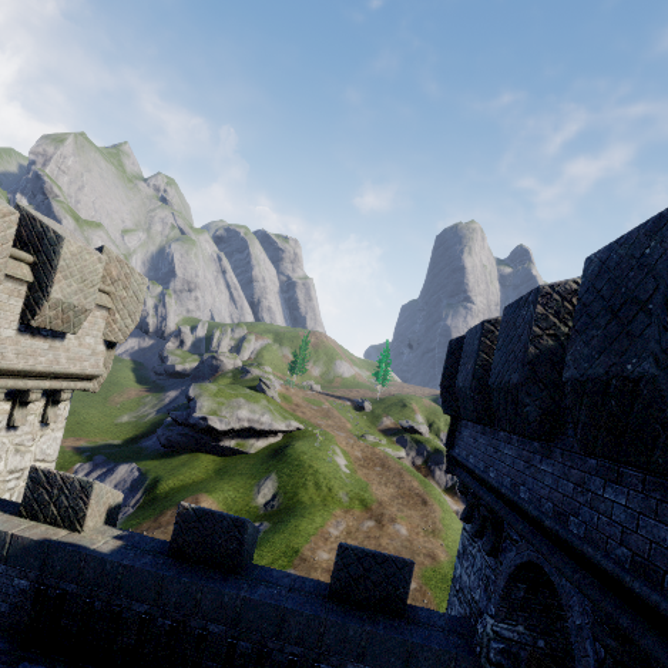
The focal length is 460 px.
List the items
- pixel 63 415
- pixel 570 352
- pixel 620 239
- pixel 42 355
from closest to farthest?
pixel 620 239 → pixel 570 352 → pixel 42 355 → pixel 63 415

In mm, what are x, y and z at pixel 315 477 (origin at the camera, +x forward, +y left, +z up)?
(42240, 1766, -13671)

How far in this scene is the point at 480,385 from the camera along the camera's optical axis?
7870 millimetres

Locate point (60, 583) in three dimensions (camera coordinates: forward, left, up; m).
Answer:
(7.51, 4.66, -4.27)

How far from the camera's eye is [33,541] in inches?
300

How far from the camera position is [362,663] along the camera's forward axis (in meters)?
7.00

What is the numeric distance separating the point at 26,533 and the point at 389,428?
61932 mm

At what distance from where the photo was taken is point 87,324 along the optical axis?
10644 millimetres

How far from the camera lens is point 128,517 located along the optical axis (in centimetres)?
3926

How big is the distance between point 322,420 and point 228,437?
47.1 ft

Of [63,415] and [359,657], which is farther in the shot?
[63,415]

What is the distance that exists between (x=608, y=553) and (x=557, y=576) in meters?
1.90

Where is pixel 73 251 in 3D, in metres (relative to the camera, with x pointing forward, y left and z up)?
(8.99, 5.13, 1.59)

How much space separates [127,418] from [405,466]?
4235 centimetres

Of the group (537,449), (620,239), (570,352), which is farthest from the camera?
(537,449)

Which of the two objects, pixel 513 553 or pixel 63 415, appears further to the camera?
pixel 63 415

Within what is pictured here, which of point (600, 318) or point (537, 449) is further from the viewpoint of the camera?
point (537, 449)

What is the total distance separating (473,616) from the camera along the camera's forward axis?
26.4ft

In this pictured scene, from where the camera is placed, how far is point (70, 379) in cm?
1054

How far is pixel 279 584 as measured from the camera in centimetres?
791

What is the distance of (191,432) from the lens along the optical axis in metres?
50.4

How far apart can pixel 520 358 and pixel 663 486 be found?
7.68 feet

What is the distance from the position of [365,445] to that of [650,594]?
53.4 metres
